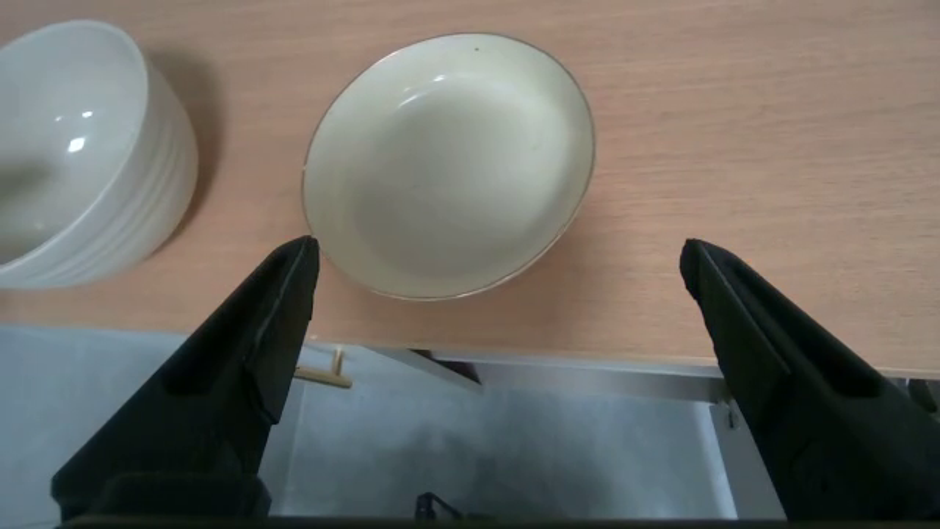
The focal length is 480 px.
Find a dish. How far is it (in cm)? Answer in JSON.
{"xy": [448, 162], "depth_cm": 25.3}
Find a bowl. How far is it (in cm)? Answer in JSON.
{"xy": [81, 149], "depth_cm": 31.3}
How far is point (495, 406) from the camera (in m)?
0.98
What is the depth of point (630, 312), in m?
0.20
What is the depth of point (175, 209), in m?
0.26
